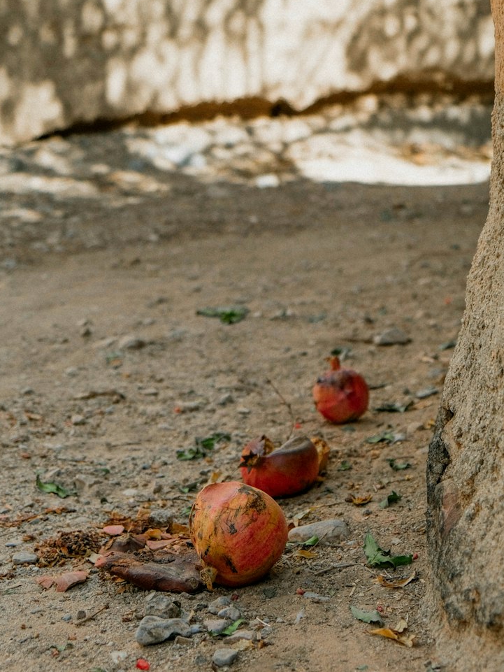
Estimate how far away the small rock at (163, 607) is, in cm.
222.5
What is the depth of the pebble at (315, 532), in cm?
260.0
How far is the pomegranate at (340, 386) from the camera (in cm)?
333.0
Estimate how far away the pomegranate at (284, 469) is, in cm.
280.5
